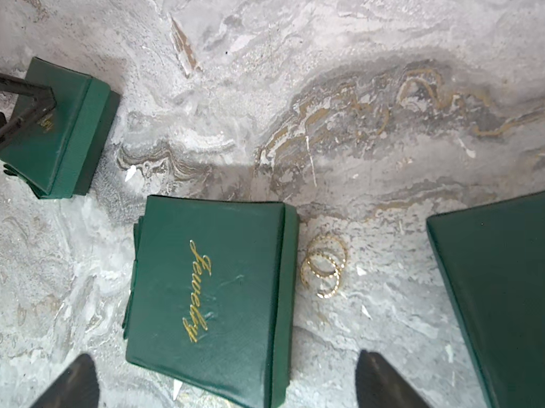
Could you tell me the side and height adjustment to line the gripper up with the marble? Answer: 0.082 m right; 0.061 m up
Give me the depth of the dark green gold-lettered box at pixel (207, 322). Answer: about 0.173 m
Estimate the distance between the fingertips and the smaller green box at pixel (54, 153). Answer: about 0.214 m
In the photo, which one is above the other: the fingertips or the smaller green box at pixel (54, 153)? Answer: the smaller green box at pixel (54, 153)
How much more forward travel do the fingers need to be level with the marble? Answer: about 0.136 m
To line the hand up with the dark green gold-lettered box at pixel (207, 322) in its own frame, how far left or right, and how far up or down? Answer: 0.013 m left; 0.051 m down
